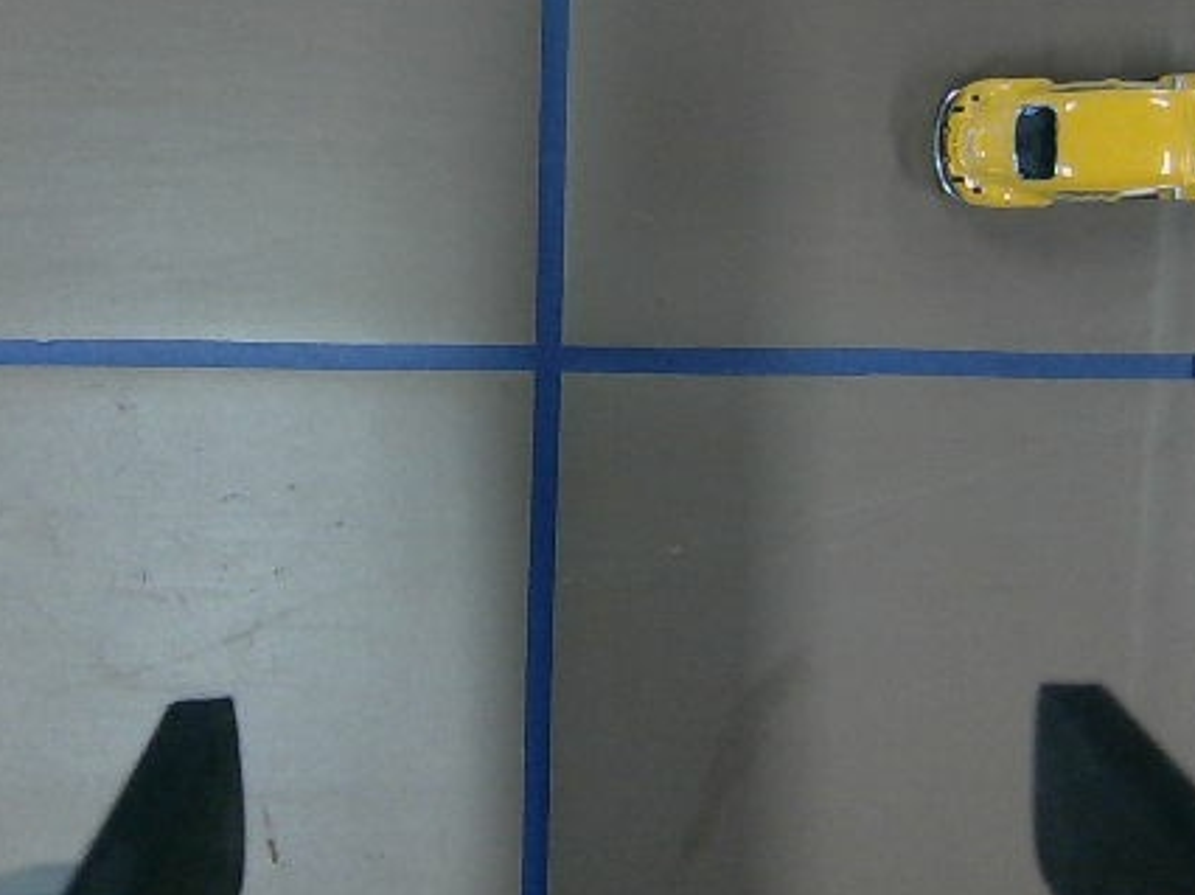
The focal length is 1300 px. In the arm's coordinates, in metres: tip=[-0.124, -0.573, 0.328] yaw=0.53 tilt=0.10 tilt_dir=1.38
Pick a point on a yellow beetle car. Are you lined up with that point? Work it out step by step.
Yellow beetle car: at (1106, 141)
Where the gripper would land: (510, 374)
Offset right in the picture ≈ 0.212 m
Offset up in the picture ≈ 0.082 m
Picture right, in the arm's axes = (cos(yaw), sin(yaw)) = (cos(0.53), sin(0.53)) = (0.863, 0.506)
Picture up, in the arm's axes = (-sin(yaw), cos(yaw)) = (-0.506, 0.863)
Move = offset right · picture right + offset up · picture up = 0.212 · (0.863, 0.506) + 0.082 · (-0.506, 0.863) = (0.141, 0.178) m
New position = tip + move = (-0.124, -0.573) + (0.141, 0.178) = (0.017, -0.395) m
Distance to move = √(0.141² + 0.178²) = 0.227 m
Lined up (within 0.02 m)? 0.227 ≥ 0.02, so no
